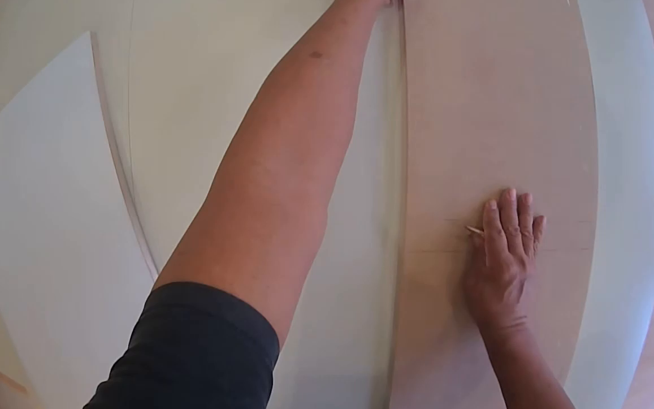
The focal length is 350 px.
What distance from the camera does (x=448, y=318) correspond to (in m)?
0.41

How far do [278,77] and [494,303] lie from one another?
0.32 meters

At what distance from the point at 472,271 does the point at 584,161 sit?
0.23 metres

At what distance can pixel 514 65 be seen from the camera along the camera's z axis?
378mm

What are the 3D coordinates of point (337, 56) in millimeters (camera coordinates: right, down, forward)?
(9, -120, 265)

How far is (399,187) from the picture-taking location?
1.341 ft

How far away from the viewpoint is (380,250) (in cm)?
41.6

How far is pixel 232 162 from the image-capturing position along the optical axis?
231mm

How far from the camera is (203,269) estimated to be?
0.18m

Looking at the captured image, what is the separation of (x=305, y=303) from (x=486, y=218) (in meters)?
0.25

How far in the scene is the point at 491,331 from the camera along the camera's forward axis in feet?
1.15

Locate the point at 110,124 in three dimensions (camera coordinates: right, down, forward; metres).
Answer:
(-0.324, -0.119, 0.436)

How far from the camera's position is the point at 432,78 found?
1.274ft

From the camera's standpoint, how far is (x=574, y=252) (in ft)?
1.25

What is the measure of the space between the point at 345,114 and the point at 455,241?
222 millimetres

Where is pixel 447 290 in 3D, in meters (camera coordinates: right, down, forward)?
(0.148, 0.105, 0.401)

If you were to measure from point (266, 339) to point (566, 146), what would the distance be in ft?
1.41

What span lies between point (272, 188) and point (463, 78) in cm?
30.0
